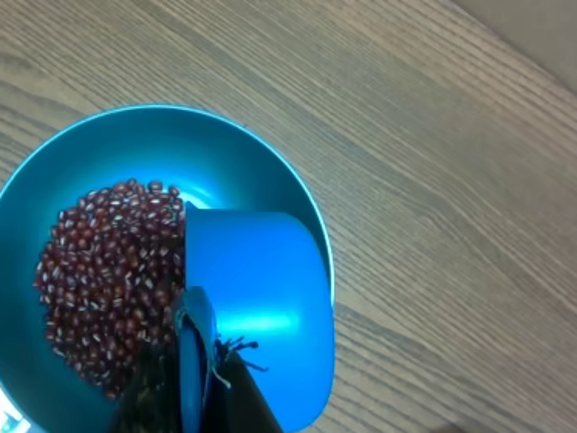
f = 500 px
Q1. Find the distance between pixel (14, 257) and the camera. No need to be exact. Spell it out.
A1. Two hundred thirty-six millimetres.

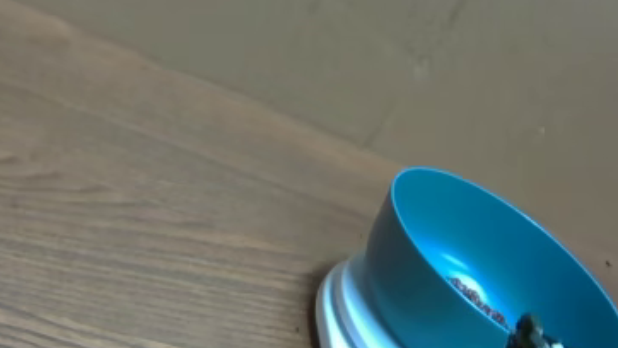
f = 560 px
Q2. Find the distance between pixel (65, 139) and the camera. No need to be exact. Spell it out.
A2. Three hundred ninety-seven millimetres.

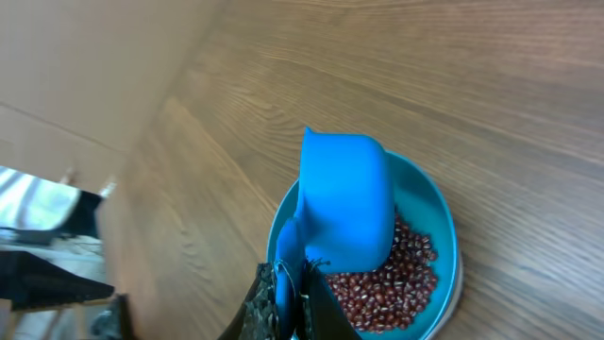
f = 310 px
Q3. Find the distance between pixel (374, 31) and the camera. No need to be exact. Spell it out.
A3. Four hundred fifty-seven millimetres.

